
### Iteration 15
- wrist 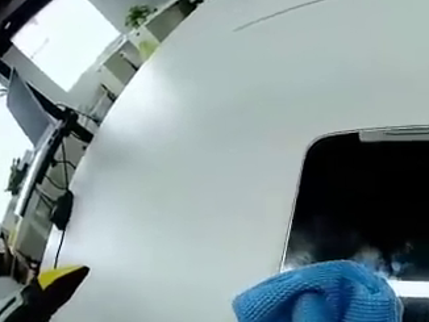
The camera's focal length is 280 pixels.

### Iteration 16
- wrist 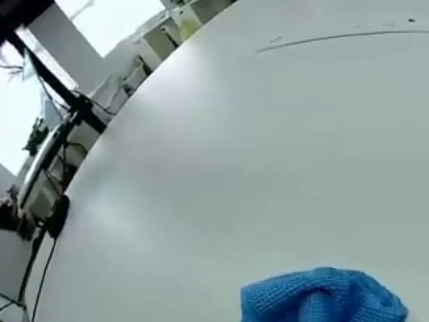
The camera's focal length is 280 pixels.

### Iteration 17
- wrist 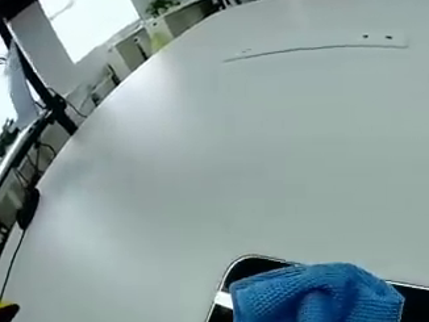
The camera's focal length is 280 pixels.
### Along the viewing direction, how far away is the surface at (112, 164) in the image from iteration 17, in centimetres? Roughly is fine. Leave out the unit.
38

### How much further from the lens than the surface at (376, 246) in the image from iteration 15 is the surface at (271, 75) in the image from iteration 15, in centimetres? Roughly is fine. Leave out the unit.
18

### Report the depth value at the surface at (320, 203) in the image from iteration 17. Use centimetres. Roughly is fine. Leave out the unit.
17

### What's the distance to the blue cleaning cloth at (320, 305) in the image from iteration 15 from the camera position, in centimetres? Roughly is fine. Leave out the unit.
9

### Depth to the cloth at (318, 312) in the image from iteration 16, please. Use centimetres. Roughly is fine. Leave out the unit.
9

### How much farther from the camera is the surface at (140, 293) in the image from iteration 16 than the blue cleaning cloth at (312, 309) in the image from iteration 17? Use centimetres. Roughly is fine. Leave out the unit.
13

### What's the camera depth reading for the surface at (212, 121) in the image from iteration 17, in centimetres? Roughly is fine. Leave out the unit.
32

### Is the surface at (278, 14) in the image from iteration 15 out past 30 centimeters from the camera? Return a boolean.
True

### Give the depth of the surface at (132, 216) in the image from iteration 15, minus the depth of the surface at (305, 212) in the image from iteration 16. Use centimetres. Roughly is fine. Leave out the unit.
14

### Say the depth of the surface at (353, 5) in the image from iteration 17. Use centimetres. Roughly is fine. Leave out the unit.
49

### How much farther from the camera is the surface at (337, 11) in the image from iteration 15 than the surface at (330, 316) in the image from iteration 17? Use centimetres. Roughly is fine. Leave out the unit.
23

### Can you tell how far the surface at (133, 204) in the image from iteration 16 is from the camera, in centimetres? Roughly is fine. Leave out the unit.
32

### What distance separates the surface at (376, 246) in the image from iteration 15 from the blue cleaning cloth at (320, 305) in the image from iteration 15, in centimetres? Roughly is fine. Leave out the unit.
5

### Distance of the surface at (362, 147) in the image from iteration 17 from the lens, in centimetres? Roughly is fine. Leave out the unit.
19

